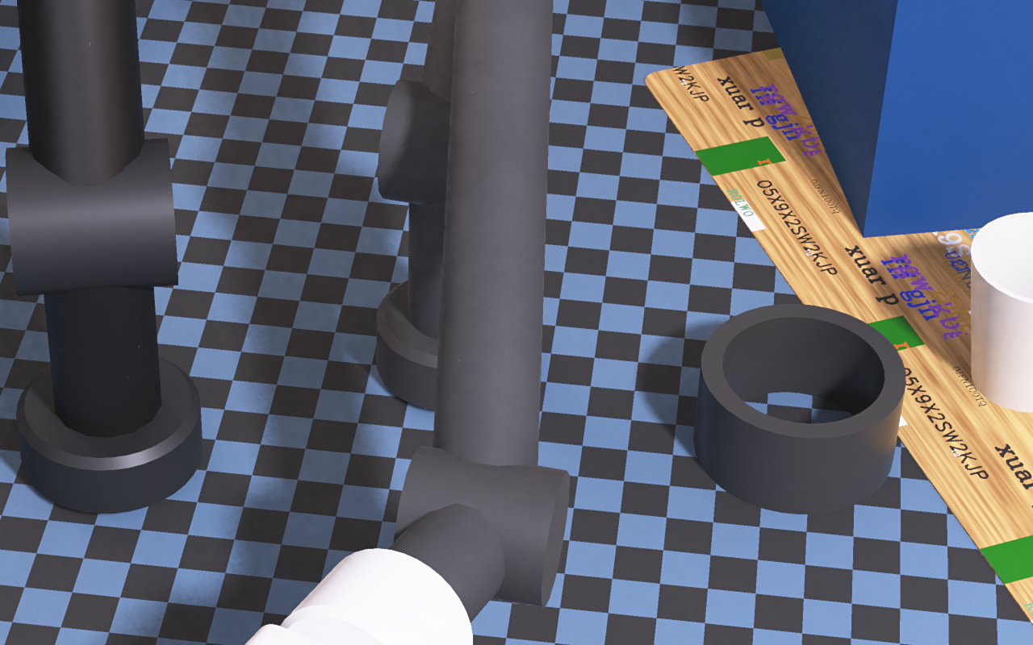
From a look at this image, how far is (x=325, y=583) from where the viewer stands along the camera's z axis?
1022 mm

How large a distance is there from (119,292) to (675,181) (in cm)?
38.0

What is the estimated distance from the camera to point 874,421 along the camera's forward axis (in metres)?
1.246

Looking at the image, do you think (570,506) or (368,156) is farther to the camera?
(368,156)

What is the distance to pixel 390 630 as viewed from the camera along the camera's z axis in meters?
0.996

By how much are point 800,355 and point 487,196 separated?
23.5 cm

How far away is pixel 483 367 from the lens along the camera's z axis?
111.3cm

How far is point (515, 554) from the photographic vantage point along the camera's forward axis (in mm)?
1074

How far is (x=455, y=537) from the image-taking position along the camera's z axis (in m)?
1.061

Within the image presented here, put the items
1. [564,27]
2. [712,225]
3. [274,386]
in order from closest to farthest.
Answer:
[274,386] < [712,225] < [564,27]

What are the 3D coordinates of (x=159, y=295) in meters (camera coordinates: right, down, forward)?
(-0.180, -0.014, 1.373)

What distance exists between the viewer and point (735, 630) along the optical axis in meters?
1.208

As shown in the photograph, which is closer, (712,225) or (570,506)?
(570,506)

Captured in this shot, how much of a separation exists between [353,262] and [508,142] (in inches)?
10.00

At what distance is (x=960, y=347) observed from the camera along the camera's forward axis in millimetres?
1361

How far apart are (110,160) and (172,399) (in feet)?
0.479

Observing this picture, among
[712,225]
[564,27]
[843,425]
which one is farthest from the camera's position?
[564,27]

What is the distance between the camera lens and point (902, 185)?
4.621ft

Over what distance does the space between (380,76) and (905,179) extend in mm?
309

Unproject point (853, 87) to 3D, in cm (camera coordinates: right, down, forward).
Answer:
(17.6, -12.3, 142.1)

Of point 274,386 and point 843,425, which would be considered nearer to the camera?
point 843,425

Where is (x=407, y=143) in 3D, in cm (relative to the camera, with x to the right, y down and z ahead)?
(-4.9, -8.1, 122.7)

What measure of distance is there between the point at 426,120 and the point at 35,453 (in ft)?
0.766
